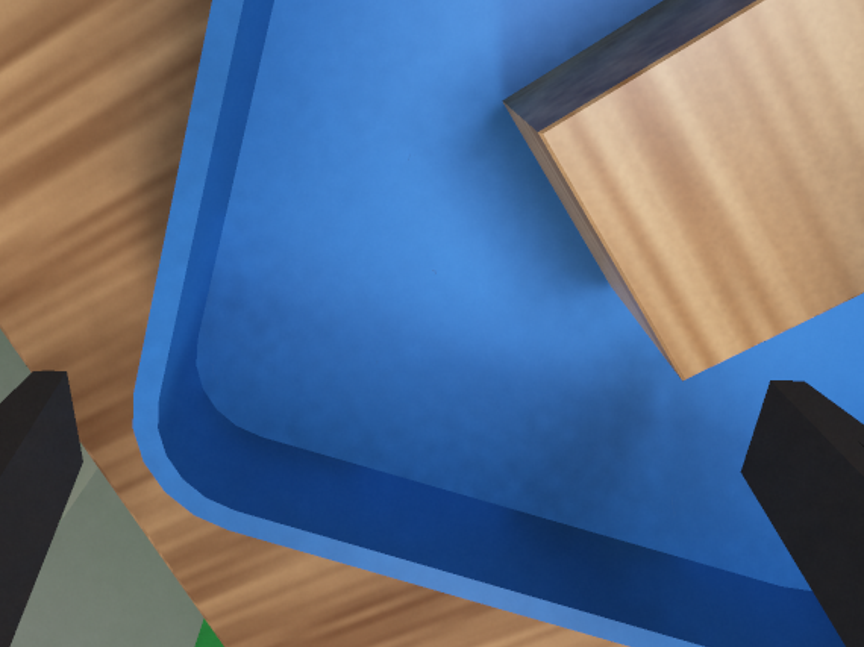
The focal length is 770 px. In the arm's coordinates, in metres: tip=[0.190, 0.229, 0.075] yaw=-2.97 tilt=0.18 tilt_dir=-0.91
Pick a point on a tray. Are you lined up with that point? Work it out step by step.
Tray: pixel (444, 268)
Spot straight below the gripper: (411, 335)
Error right in the image ≈ 0.004 m
Error up in the image ≈ 0.012 m
Image right, in the arm's axes = (cos(yaw), sin(yaw)) = (cos(-2.97), sin(-2.97)) = (-0.985, -0.171)
Image up, in the arm's axes = (-sin(yaw), cos(yaw)) = (0.171, -0.985)
Move = error right * image right + error up * image up = 0.004 * (-0.985, -0.171) + 0.012 * (0.171, -0.985) = (-0.002, -0.013) m
Target = tip + move = (0.190, 0.229) + (-0.002, -0.013) = (0.188, 0.216) m
Length of the move = sqrt((-0.002)^2 + (-0.013)^2) = 0.013 m
Lined up (within 0.02 m)? 0.013 < 0.02, so yes
